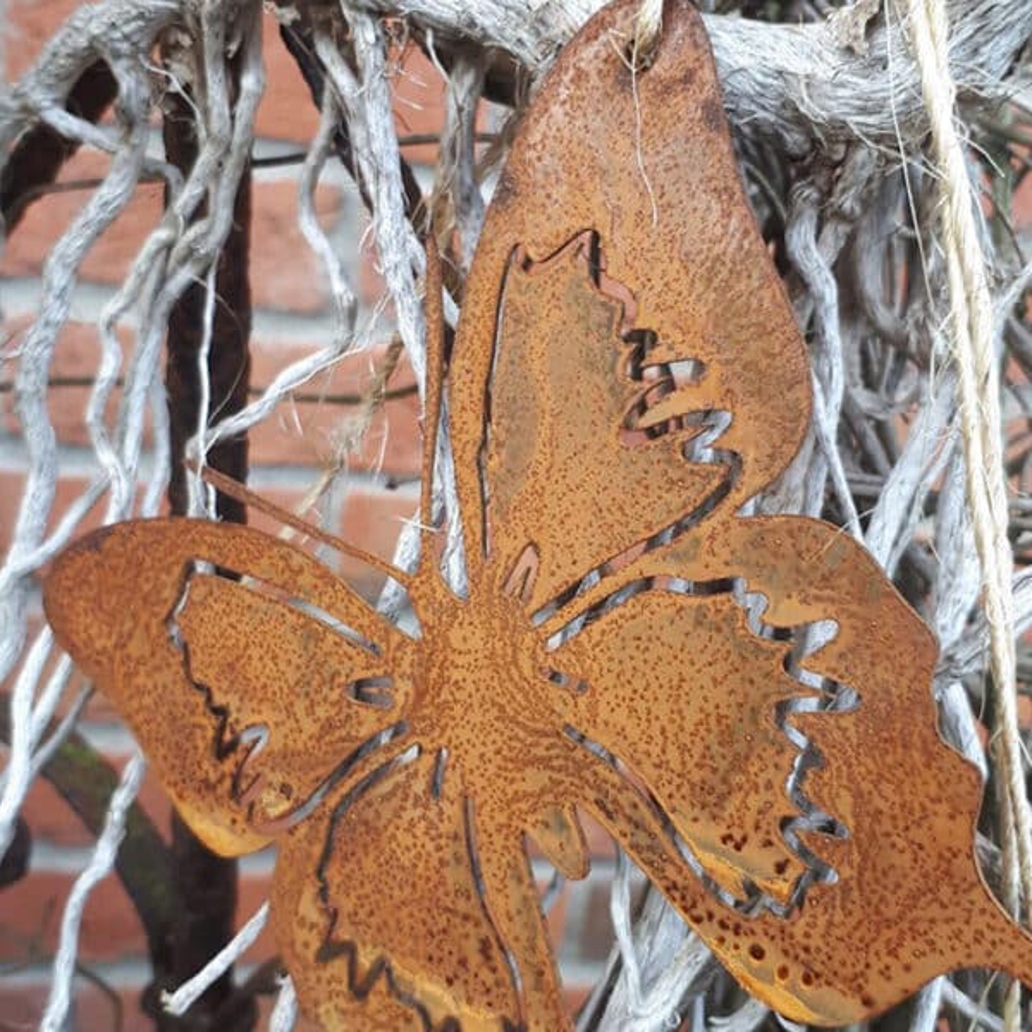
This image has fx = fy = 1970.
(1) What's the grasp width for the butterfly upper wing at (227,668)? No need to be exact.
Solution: 0.10 m
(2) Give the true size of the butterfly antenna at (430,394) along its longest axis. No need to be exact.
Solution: 0.09 m
